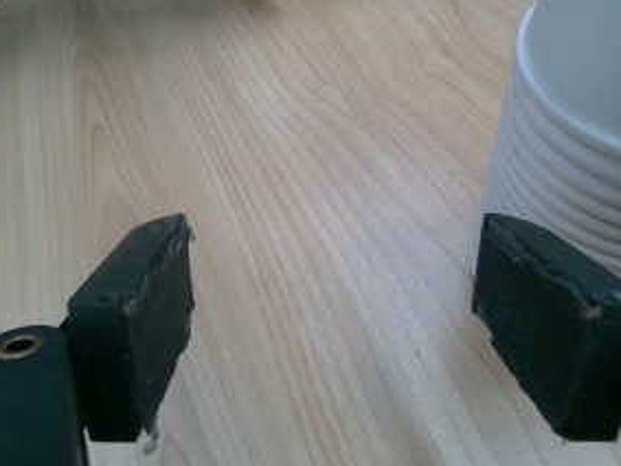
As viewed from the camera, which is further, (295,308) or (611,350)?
(295,308)

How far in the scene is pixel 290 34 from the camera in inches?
11.55

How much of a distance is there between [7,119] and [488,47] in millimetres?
292

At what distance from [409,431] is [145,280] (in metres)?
0.119

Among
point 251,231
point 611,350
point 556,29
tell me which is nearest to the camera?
point 611,350

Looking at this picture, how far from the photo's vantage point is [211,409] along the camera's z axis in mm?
174

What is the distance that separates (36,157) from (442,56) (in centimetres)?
23.6

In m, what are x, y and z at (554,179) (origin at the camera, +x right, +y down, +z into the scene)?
(0.056, -0.012, 0.111)

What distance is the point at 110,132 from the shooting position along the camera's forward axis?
0.270m

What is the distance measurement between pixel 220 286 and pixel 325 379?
60 millimetres

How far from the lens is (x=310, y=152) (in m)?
0.236

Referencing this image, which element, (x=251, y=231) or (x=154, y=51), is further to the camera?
(x=154, y=51)

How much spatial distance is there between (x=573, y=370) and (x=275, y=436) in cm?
12.1

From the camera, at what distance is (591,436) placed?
0.070 meters

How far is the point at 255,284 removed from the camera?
0.199 metres

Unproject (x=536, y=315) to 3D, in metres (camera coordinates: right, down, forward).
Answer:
(0.035, 0.013, 0.076)

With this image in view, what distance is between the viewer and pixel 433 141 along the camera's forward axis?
0.744ft

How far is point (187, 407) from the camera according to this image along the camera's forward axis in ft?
0.575

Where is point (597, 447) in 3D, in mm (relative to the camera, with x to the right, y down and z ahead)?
(86, 64, 147)

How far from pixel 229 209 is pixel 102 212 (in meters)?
0.068

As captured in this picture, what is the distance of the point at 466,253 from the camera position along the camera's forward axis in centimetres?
19.2

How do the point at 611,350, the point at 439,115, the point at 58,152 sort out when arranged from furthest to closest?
the point at 58,152, the point at 439,115, the point at 611,350
